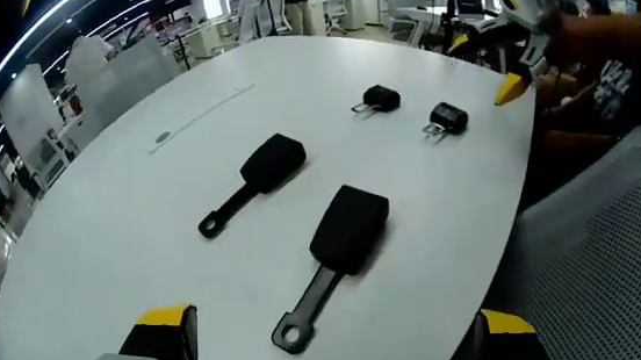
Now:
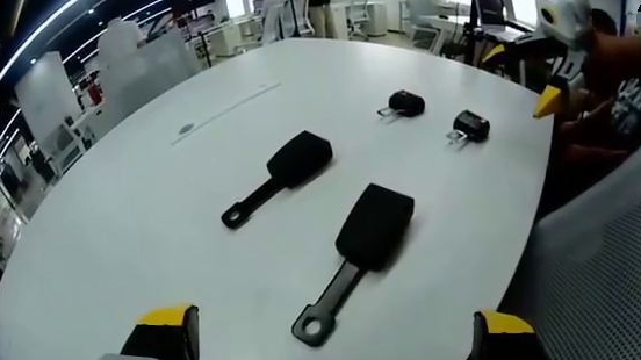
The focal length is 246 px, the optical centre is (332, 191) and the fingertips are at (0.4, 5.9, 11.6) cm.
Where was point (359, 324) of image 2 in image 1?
[338, 329]
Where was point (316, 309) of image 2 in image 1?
[294, 316]
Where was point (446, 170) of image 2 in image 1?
[423, 165]
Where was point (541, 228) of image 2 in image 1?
[524, 220]
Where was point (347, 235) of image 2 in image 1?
[321, 239]
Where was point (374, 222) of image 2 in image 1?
[348, 225]
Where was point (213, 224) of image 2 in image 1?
[190, 234]
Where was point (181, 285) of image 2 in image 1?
[163, 292]
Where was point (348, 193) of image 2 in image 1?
[322, 195]
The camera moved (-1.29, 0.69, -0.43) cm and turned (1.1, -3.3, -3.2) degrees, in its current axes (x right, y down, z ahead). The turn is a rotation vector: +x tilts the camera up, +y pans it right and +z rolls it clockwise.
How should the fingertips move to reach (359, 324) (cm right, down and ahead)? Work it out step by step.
In image 1: (338, 329)
Lens distortion: too large to triangulate
Depth by eye ≈ 17.7 cm
Right of the camera ≈ 2.2 cm
Down from the camera ≈ 10.7 cm
From the fingertips = (right, down, depth) − fingertips = (2.2, 10.7, 17.7) − (0.4, 5.9, 11.6) = (1.8, 4.8, 6.1) cm
Is that point where the fingertips would close? no
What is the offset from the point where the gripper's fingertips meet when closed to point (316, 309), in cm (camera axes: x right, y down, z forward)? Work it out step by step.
In image 1: (294, 316)
Lens distortion: too large to triangulate
Depth by eye ≈ 18.5 cm
Right of the camera ≈ -1.3 cm
Down from the camera ≈ 9.6 cm
From the fingertips = (right, down, depth) − fingertips = (-1.3, 9.6, 18.5) − (0.4, 5.9, 11.6) = (-1.7, 3.7, 6.9) cm
Is that point where the fingertips would close? no
